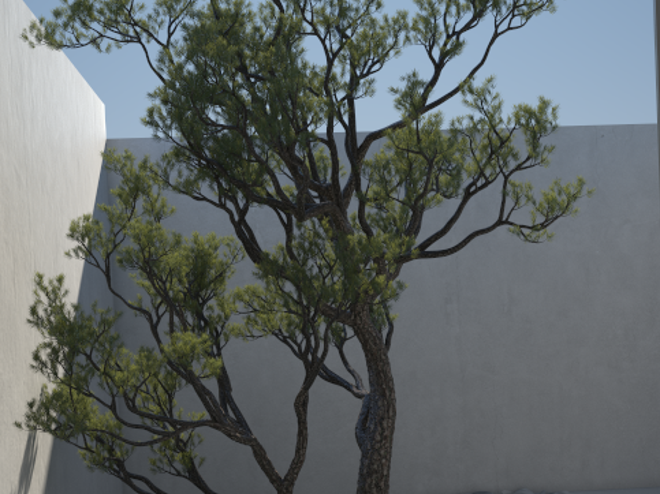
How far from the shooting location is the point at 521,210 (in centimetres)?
909

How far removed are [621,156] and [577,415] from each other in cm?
199

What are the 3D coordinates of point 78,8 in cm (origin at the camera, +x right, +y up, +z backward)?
(-110, 103, -550)

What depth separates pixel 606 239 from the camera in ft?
29.8

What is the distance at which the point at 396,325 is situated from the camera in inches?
354

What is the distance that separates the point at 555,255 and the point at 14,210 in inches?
178

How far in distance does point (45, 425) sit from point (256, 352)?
13.4 ft

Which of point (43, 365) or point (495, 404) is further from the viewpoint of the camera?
point (495, 404)

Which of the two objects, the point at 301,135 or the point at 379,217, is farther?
the point at 379,217

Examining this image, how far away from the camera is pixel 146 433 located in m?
8.86

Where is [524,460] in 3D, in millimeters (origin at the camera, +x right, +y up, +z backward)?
(1460, -1604, -8935)

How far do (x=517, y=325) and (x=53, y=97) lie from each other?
150 inches

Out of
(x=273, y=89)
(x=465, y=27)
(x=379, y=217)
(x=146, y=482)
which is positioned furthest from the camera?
(x=379, y=217)

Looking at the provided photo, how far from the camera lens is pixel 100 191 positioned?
861 cm

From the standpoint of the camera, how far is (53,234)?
682 cm

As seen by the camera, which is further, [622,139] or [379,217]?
[622,139]

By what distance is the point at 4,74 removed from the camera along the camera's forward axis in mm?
5879

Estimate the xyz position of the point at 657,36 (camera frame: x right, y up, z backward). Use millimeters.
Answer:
(857, 548, -3194)

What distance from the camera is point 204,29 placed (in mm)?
4811

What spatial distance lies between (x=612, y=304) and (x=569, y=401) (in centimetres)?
81

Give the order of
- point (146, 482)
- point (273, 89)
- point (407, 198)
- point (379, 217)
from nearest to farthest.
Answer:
point (273, 89), point (407, 198), point (146, 482), point (379, 217)

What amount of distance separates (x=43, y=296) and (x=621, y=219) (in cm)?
460

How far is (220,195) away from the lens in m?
5.39
